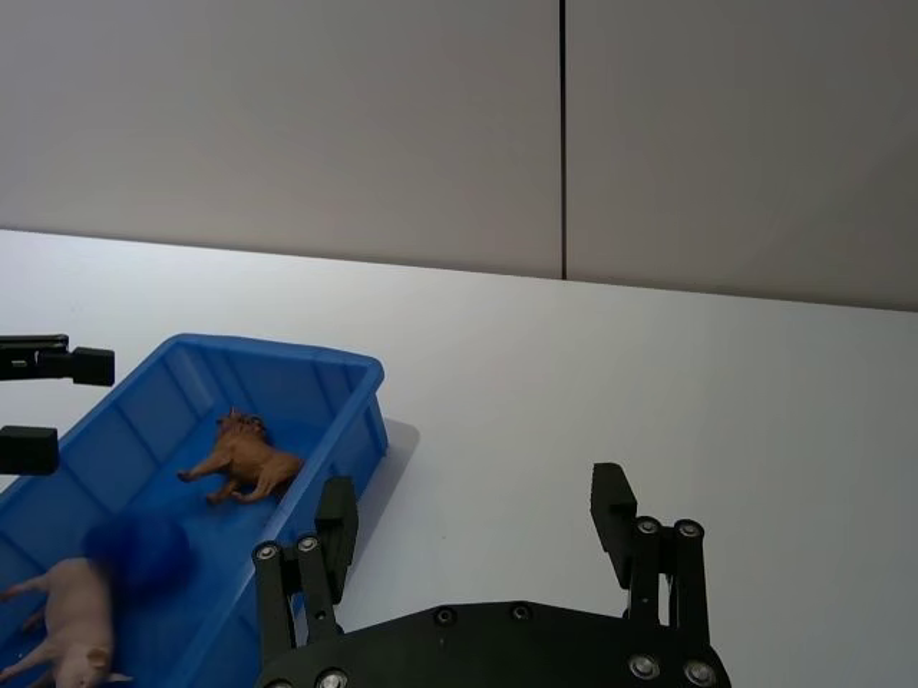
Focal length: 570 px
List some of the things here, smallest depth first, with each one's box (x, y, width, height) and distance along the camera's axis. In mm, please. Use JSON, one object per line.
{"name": "pink pig figurine", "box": [0, 558, 131, 130], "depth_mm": 283}
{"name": "brown lion figurine", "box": [178, 408, 126, 97], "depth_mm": 369}
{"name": "blue plastic bin", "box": [0, 335, 387, 353], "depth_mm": 411}

